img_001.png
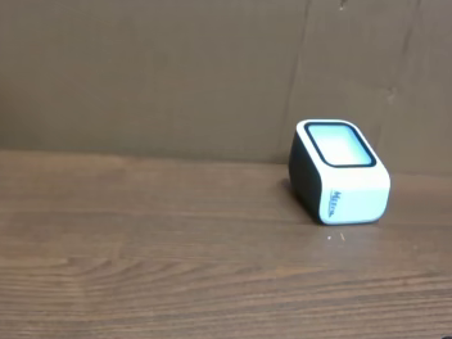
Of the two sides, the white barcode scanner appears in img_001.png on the right.
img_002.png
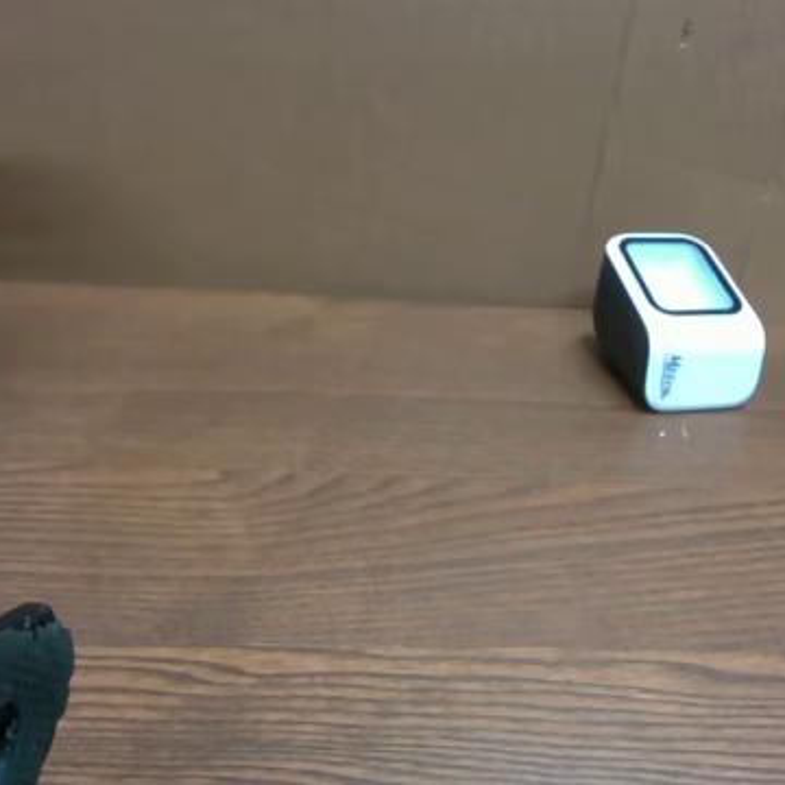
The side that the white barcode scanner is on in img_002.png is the right.
